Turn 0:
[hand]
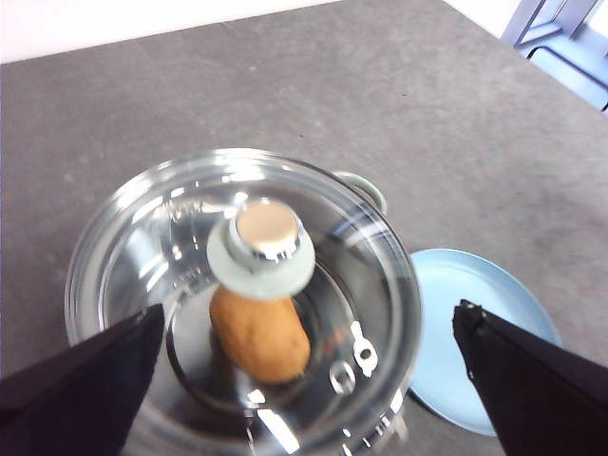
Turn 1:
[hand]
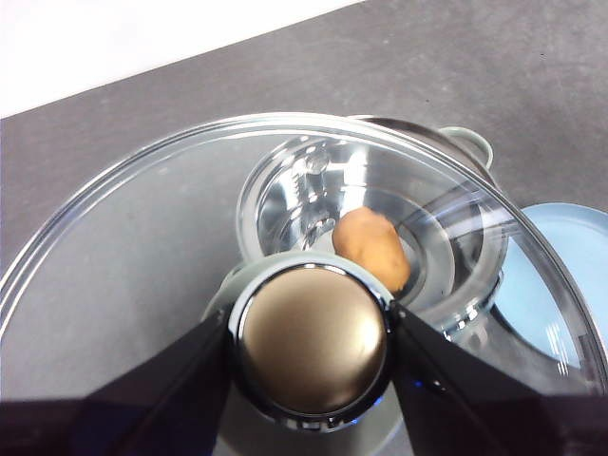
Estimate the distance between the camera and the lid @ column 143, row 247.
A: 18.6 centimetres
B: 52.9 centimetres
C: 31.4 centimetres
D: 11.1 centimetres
B
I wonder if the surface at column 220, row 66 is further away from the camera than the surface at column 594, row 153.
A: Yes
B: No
A
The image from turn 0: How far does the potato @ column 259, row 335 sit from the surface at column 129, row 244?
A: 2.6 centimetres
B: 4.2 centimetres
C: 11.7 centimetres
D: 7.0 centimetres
C
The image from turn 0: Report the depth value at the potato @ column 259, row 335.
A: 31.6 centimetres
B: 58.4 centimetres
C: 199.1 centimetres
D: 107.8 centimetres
A
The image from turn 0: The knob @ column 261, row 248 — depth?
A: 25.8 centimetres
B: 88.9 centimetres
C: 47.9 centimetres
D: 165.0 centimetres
A
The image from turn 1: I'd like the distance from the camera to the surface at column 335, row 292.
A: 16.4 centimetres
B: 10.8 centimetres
B
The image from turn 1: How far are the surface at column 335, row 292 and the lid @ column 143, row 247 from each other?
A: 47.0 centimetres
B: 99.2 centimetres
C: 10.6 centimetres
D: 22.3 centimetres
A
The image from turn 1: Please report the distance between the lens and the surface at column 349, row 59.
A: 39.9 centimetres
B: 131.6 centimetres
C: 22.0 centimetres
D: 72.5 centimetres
D
